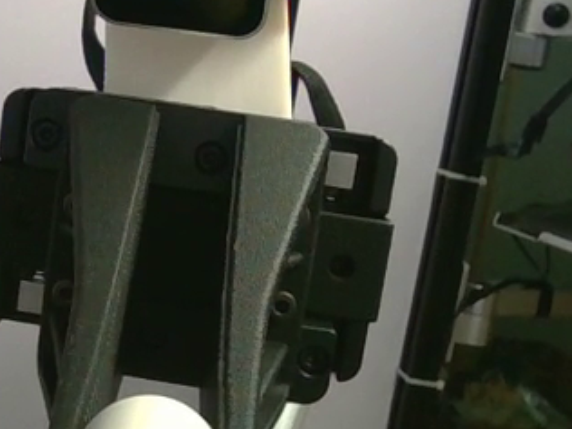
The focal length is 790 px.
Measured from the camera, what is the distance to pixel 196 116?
174 millimetres

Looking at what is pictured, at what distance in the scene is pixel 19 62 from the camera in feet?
2.269

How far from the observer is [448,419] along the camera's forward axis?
3.059m

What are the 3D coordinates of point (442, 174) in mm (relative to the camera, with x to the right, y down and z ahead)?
(146, -40, 800)

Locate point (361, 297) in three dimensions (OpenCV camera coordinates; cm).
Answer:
(1.9, 2.2, 22.2)

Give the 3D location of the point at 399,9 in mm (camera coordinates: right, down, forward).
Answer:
(104, -195, 767)

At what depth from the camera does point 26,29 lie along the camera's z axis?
2.257 ft

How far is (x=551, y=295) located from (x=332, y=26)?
1.199 feet

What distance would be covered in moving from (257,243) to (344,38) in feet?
2.072

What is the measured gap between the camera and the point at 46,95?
18.8 cm

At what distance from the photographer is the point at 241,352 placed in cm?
14.1

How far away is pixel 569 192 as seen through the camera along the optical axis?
9.505 ft

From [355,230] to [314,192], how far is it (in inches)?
1.85

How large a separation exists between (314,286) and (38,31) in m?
0.560

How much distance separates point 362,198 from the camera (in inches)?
8.77

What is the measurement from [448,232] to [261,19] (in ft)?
2.087

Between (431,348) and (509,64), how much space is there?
28.5cm

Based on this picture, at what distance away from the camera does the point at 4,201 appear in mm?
172
